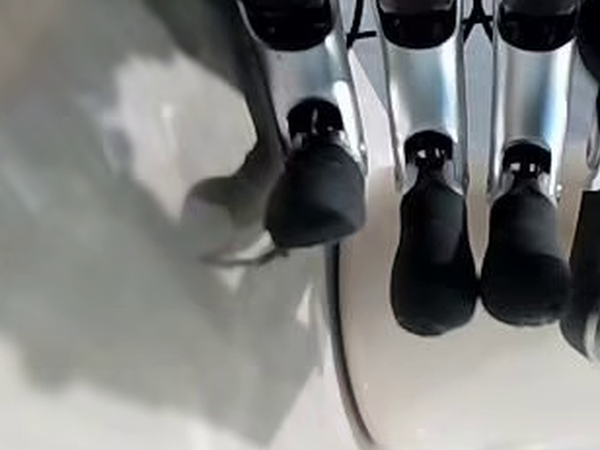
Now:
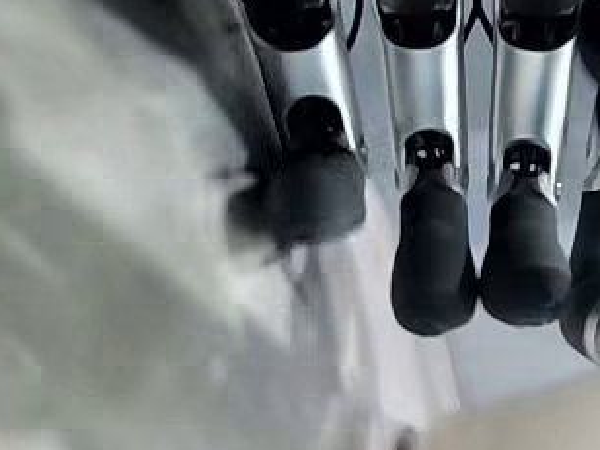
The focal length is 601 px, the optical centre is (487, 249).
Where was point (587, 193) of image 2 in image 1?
on the gripper
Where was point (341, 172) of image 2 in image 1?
on the gripper
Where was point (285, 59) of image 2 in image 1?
on the gripper
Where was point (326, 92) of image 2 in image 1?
on the gripper
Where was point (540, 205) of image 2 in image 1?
on the gripper
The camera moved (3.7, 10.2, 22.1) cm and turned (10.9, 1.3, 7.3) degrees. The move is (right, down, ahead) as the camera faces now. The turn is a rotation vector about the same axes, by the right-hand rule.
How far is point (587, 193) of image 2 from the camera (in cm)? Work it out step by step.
In image 1: it moves with the camera, so can't triangulate
Depth by eye ~ 12.1 cm
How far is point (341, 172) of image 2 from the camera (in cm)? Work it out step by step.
In image 1: it moves with the camera, so can't triangulate
Depth by eye ~ 11.7 cm
